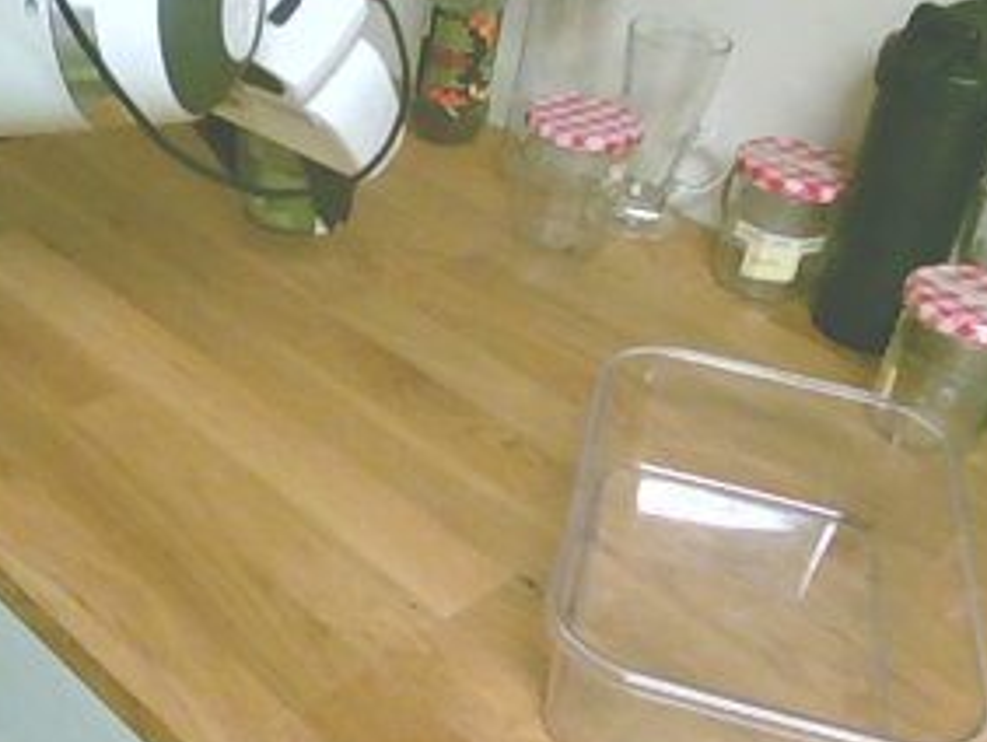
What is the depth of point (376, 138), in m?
0.745
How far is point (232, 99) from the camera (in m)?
0.779
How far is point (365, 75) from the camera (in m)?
0.719
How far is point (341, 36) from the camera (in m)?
0.695
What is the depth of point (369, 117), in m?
0.732
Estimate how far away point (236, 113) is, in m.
0.792
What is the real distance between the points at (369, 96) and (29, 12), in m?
0.205
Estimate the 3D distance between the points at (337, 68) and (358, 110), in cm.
2.8
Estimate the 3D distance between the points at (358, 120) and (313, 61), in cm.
4.8
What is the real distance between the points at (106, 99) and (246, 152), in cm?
29.8
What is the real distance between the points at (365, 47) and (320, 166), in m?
0.098
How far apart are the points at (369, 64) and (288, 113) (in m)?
0.056
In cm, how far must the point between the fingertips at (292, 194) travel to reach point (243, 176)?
3.5
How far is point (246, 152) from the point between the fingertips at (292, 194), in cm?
4.0
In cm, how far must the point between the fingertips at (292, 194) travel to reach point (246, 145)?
4.3
